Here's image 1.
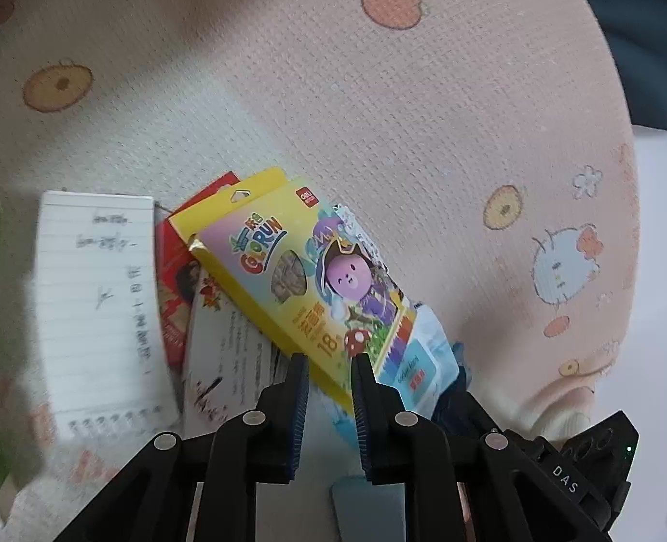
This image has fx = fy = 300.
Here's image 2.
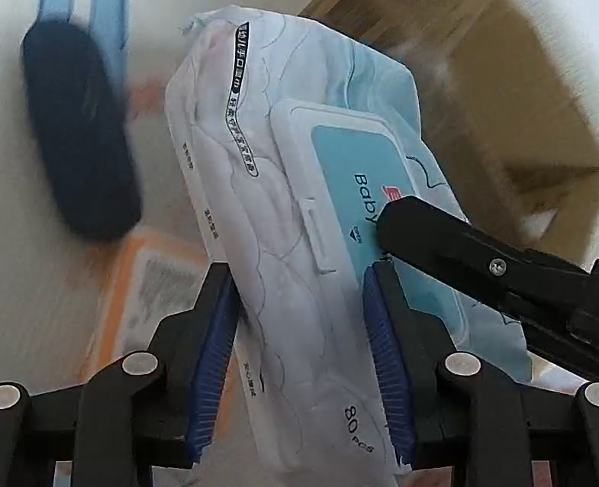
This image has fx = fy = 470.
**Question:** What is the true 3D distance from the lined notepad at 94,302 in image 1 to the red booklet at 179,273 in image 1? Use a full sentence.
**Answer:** The direct distance between the lined notepad at 94,302 in image 1 and the red booklet at 179,273 in image 1 works out to 5.6cm.

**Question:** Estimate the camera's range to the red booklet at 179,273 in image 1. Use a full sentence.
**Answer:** The estimated depth of the red booklet at 179,273 in image 1 from the camera is 15.7cm.

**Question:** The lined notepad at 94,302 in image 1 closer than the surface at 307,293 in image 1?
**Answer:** Yes

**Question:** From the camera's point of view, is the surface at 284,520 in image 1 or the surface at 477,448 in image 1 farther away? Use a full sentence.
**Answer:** Between the surface at 477,448 in image 1 and the surface at 284,520 in image 1, the greater distance from the camera belongs to the surface at 284,520 in image 1.

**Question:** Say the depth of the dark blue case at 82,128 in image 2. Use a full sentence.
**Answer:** The dark blue case at 82,128 in image 2 is at a depth of 25.8cm.

